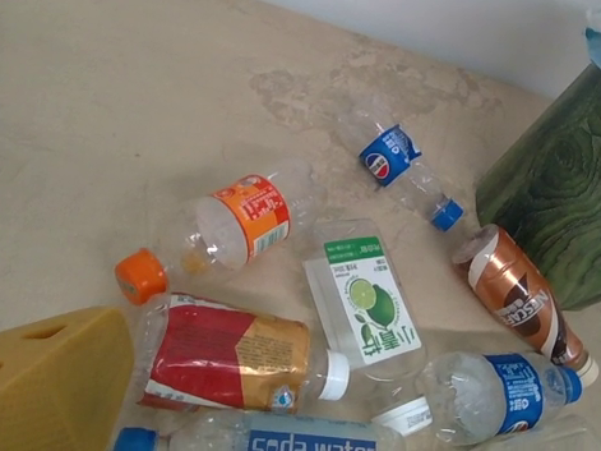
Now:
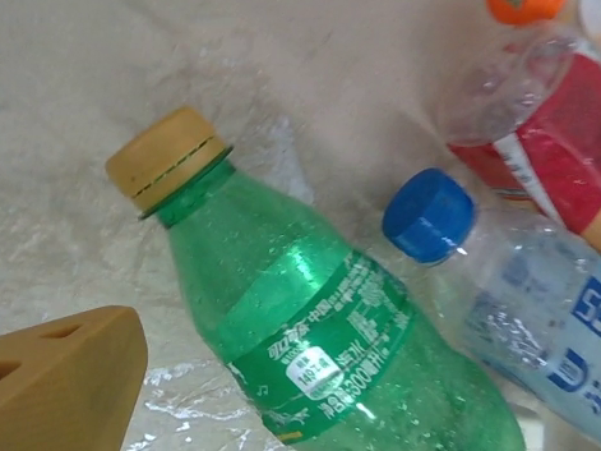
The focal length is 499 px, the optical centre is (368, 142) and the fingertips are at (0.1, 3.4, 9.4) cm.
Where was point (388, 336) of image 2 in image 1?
out of view
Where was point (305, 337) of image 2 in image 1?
out of view
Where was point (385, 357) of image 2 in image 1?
out of view
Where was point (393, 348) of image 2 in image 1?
out of view
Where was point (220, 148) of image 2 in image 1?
out of view
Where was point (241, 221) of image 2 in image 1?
out of view
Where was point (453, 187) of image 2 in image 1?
[134, 433]
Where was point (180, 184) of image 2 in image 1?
out of view
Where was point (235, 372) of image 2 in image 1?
out of view
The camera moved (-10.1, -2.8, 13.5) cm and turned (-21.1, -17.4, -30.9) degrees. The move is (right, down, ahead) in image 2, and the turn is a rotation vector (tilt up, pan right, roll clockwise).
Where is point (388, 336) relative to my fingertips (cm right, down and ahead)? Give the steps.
Match in image 1: out of view, so can't triangulate
Depth by eye ≈ 13.3 cm
Right of the camera = (x - centre x) * depth / focal length = (388 - 368) * 13.3 / 499 = 0.5 cm
Down from the camera = (y - centre y) * depth / focal length = (336 - 142) * 13.3 / 499 = 5.2 cm
Offset = (right, down, depth) - fingertips = (0.5, 5.2, 13.3) - (0.1, 3.4, 9.4) = (0.4, 1.8, 3.9) cm
If I closed now, would that point be between the fingertips? no
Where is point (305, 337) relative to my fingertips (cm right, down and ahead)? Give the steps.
Match in image 1: out of view, so can't triangulate
Depth by eye ≈ 12.4 cm
Right of the camera = (x - centre x) * depth / focal length = (305 - 368) * 12.4 / 499 = -1.6 cm
Down from the camera = (y - centre y) * depth / focal length = (337 - 142) * 12.4 / 499 = 4.8 cm
Offset = (right, down, depth) - fingertips = (-1.6, 4.8, 12.4) - (0.1, 3.4, 9.4) = (-1.7, 1.4, 3.0) cm
If I closed now, would that point be between the fingertips? no
